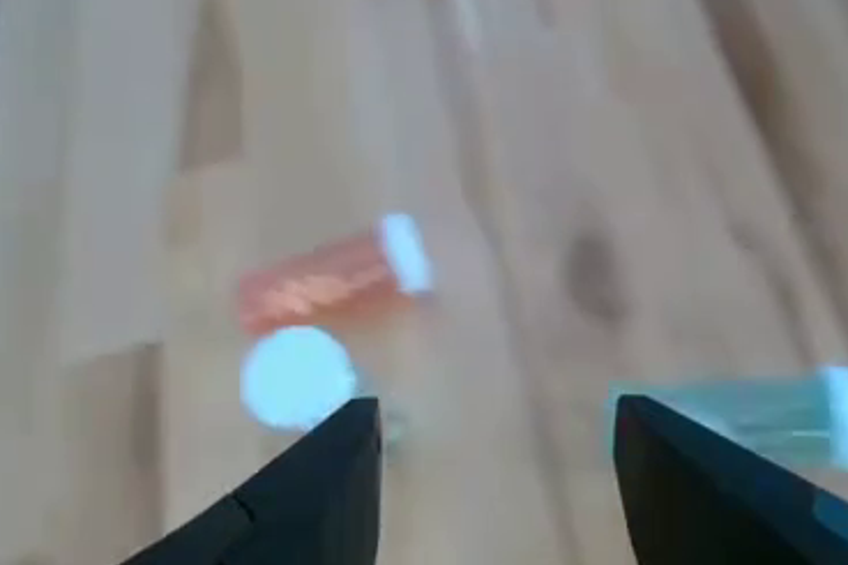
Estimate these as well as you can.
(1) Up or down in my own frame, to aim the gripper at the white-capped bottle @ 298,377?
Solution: You'd move down.
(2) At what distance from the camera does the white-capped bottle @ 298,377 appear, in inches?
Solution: I'd estimate 7.3 inches.
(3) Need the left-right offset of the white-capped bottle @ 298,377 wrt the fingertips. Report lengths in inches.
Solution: 1.8 inches left.
